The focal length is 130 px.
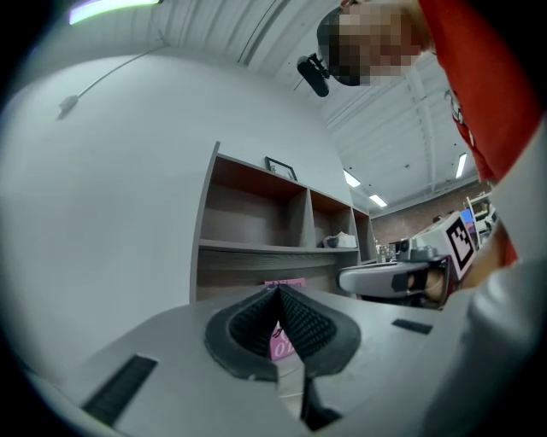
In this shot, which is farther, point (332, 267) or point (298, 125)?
point (298, 125)

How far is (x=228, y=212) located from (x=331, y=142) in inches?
48.72

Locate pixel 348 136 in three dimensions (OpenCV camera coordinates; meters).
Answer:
(1.311, -1.460, 1.884)

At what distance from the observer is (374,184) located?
118.30 inches

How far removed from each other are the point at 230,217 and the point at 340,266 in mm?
568

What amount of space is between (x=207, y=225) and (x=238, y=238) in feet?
0.337

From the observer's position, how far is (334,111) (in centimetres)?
151.2

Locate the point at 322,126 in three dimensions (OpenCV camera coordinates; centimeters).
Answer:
(51.4, -98.8, 116.0)

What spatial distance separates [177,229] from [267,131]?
65.9 cm

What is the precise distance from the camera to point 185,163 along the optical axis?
37.8cm

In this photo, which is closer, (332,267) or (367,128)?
(332,267)

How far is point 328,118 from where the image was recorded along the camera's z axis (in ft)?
5.355

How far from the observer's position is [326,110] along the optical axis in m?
1.516

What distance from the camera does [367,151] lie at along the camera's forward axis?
6.856 ft

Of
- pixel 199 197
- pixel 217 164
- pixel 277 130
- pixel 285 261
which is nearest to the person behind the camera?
pixel 217 164

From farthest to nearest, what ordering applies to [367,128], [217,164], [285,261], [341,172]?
[367,128]
[341,172]
[285,261]
[217,164]

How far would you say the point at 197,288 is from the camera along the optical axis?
0.298 meters

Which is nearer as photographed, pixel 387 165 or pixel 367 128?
pixel 367 128

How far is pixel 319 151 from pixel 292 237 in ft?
2.507

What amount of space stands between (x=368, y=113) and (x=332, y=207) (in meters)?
2.194

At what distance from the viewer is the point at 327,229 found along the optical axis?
64.0 centimetres

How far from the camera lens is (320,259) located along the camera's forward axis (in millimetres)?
551

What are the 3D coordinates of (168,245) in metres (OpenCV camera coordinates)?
(-0.298, 0.076, 0.299)
